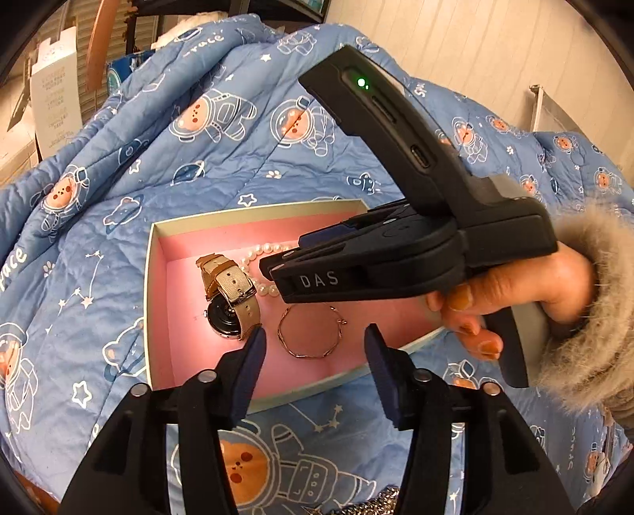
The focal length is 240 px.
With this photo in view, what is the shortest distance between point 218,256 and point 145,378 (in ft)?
0.350

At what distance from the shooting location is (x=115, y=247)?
0.607 ft

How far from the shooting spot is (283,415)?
0.139 m

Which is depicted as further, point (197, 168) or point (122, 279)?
point (197, 168)

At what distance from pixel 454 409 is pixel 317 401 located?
0.110 m

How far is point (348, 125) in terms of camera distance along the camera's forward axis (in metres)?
0.079

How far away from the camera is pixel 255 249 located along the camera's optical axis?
0.737 ft

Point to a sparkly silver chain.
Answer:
[377, 501]

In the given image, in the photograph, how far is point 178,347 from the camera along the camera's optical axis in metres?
0.154

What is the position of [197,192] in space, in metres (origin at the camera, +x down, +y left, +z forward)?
(-0.092, 0.147, 0.265)

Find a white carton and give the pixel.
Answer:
(56, 99)

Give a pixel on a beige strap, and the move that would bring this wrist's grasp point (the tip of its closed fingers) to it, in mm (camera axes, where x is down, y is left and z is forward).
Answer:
[228,295], offset (-18, 51, 3)

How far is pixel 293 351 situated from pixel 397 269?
127mm

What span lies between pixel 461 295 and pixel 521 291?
25 mm

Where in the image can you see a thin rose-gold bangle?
(309, 333)

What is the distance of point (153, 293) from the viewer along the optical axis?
14.0 centimetres

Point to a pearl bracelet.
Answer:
(257, 251)

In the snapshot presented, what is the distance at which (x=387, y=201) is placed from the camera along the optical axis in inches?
13.15

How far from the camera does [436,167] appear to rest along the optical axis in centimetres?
6.8

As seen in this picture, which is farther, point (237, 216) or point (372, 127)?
point (237, 216)

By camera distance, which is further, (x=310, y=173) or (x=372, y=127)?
(x=310, y=173)

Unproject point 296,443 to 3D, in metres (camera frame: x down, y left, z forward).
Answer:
(0.115, 0.013, 0.127)
